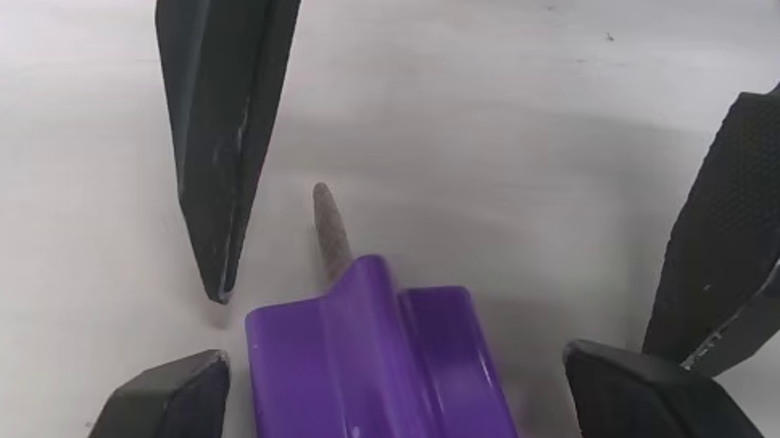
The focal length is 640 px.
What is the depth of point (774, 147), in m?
0.079
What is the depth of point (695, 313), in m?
0.090
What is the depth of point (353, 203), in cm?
12.0
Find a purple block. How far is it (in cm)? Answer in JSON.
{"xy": [382, 411], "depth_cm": 7.3}
